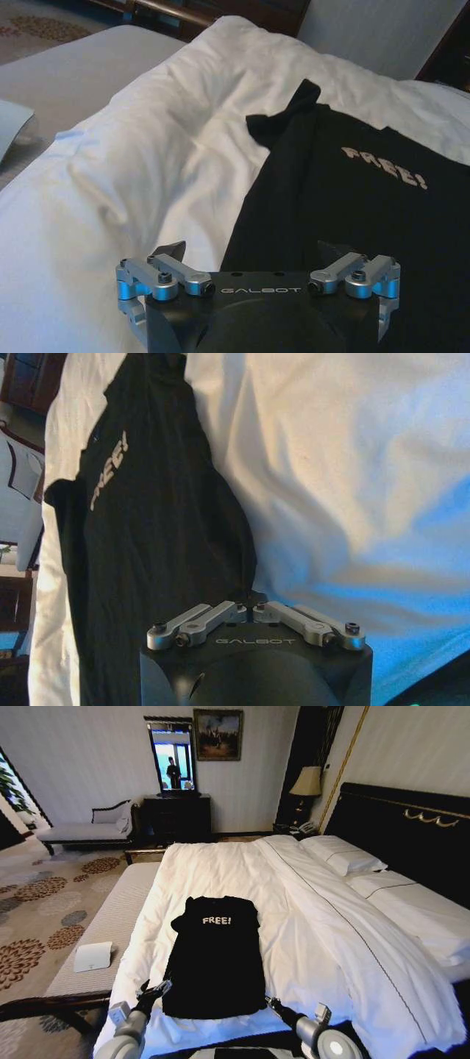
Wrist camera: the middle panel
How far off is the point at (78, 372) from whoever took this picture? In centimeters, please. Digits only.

102.4

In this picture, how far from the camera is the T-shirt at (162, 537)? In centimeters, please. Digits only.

36.3

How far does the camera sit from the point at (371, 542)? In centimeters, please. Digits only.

20.3

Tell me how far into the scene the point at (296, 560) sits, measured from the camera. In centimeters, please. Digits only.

24.2

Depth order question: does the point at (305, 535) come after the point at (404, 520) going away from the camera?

Yep.

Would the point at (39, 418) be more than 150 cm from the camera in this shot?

Yep.

